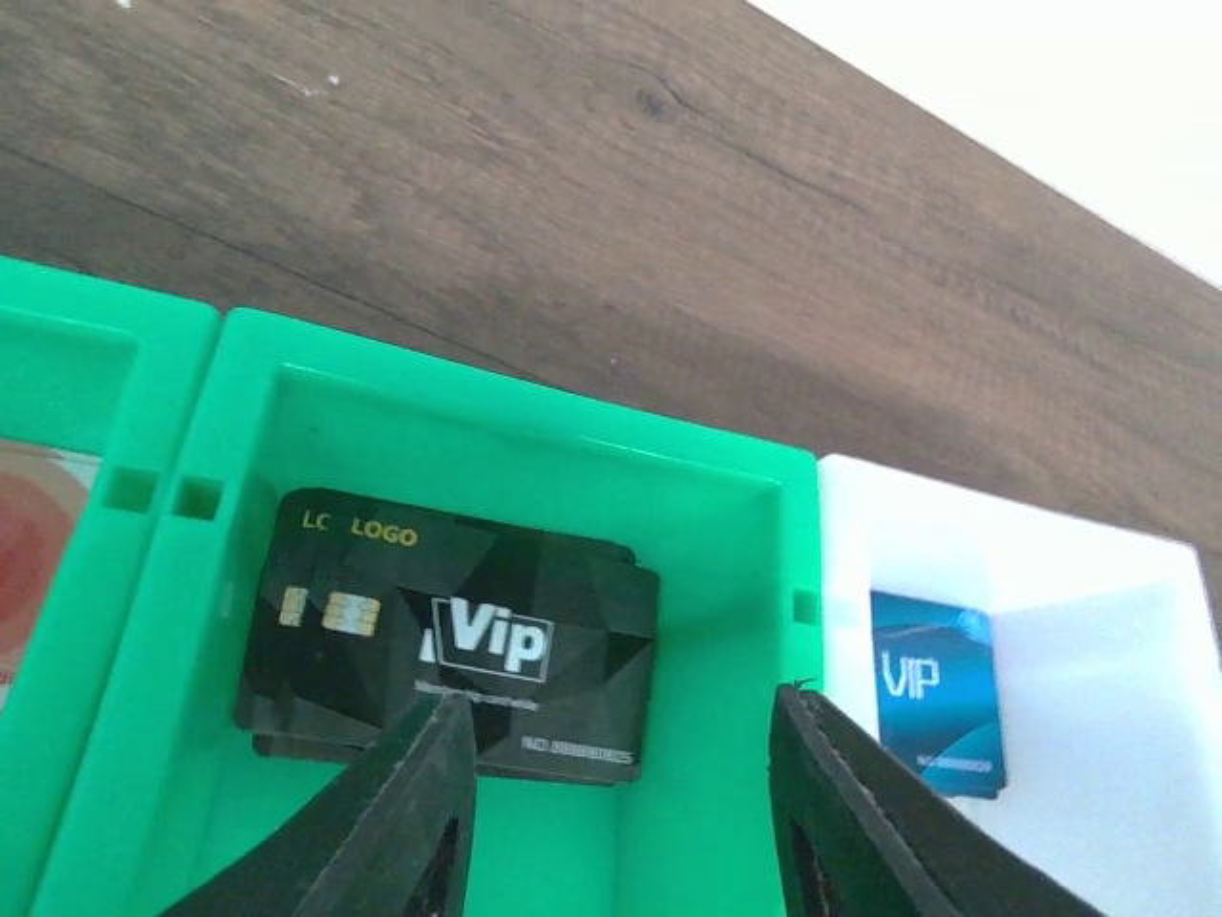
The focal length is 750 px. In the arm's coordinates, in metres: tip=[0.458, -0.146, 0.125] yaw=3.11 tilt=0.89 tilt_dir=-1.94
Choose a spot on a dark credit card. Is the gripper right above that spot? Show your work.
Dark credit card: at (388, 602)
Going straight down, the gripper lands at: (478, 753)
Offset right in the picture ≈ -0.023 m
Offset up in the picture ≈ 0.033 m
Picture right, in the arm's axes = (cos(yaw), sin(yaw)) = (cos(3.11), sin(3.11)) = (-1.000, 0.032)
Picture up, in the arm's axes = (-sin(yaw), cos(yaw)) = (-0.032, -1.000)
Move = offset right × picture right + offset up × picture up = -0.023 × (-1.000, 0.032) + 0.033 × (-0.032, -1.000) = (0.022, -0.034) m
Goal = tip + move = (0.458, -0.146) + (0.022, -0.034) = (0.480, -0.180) m
Length of the move = √(0.022² + (-0.034)²) = 0.040 m
Lined up (within 0.02 m)? 0.040 ≥ 0.02, so no
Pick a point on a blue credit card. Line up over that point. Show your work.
Blue credit card: at (940, 717)
Going straight down, the gripper lands at: (478, 753)
Offset right in the picture ≈ 0.139 m
Offset up in the picture ≈ 0.009 m
Picture right, in the arm's axes = (cos(yaw), sin(yaw)) = (cos(3.11), sin(3.11)) = (-1.000, 0.032)
Picture up, in the arm's axes = (-sin(yaw), cos(yaw)) = (-0.032, -1.000)
Move = offset right × picture right + offset up × picture up = 0.139 × (-1.000, 0.032) + 0.009 × (-0.032, -1.000) = (-0.139, -0.005) m
Goal = tip + move = (0.458, -0.146) + (-0.139, -0.005) = (0.319, -0.151) m
Length of the move = √((-0.139)² + (-0.005)²) = 0.139 m
Already lined up (within 0.02 m)? 0.139 ≥ 0.02, so no
